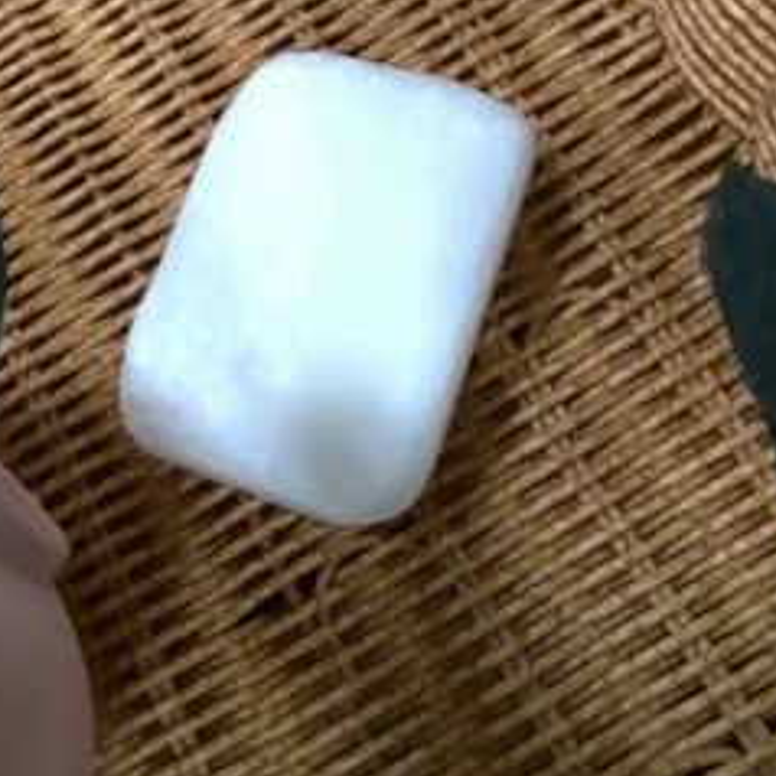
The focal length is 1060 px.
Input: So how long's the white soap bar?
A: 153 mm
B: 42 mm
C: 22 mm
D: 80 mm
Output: D: 80 mm
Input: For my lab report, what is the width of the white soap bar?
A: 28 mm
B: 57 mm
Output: B: 57 mm
